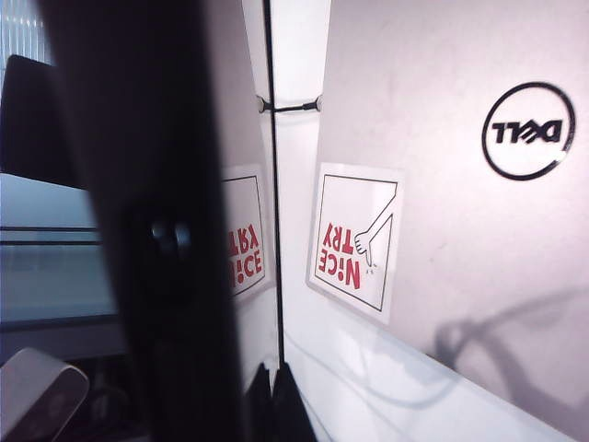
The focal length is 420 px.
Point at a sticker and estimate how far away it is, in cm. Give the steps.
Position in the image: (354, 237)
Edges: (347, 304), (362, 167)
Apparent size = sqrt((362 - 347)^2 + (304 - 167)^2) = 138 px
Physical size: about 9.0 cm
Distance from the camera = focal length * physical size / apparent size = 420 * 9.0 / 138 = 27.4 cm
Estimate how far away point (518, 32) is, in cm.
17.5
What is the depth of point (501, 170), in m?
0.181
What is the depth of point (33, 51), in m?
2.378
